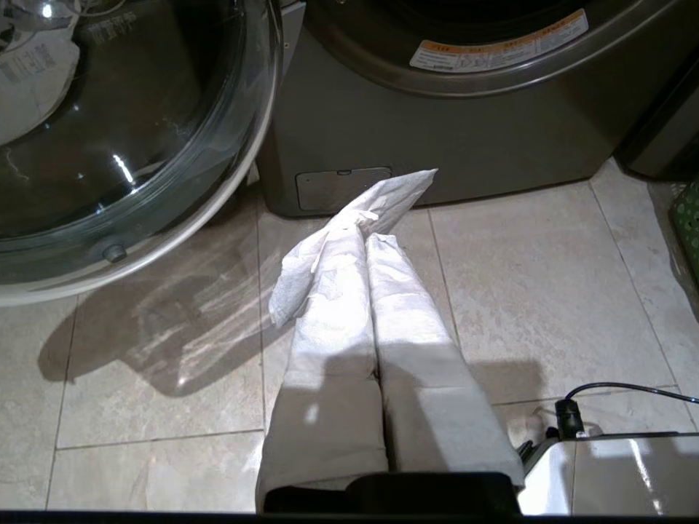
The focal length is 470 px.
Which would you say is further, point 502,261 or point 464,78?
point 502,261

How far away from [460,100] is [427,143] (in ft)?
0.30

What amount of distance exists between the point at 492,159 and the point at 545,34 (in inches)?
8.69

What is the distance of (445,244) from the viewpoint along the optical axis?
921 millimetres

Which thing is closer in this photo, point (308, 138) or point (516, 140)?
point (308, 138)

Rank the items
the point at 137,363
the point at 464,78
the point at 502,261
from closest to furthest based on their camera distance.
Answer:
the point at 464,78 → the point at 137,363 → the point at 502,261

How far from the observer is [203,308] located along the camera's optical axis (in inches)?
33.31

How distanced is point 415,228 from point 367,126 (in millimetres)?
275

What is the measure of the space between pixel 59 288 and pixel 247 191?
62.9cm

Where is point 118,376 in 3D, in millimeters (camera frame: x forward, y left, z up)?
(781, 399, -197)

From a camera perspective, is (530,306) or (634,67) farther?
(530,306)

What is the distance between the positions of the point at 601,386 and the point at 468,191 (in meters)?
0.41

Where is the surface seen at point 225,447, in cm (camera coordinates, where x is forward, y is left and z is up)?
(73.7, 20.0, -29.6)

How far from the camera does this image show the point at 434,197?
36.10 inches

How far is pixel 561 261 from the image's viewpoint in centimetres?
91.0

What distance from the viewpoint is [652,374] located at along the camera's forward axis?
813 mm

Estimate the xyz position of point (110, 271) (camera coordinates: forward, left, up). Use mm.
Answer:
(386, 204, -8)

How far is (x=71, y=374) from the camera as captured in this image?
78.0 centimetres

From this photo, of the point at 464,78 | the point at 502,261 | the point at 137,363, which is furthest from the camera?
the point at 502,261

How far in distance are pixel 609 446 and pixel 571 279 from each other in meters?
0.43

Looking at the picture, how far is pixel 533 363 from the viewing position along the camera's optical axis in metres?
0.82

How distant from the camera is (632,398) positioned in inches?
31.21

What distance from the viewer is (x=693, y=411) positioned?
78.5cm
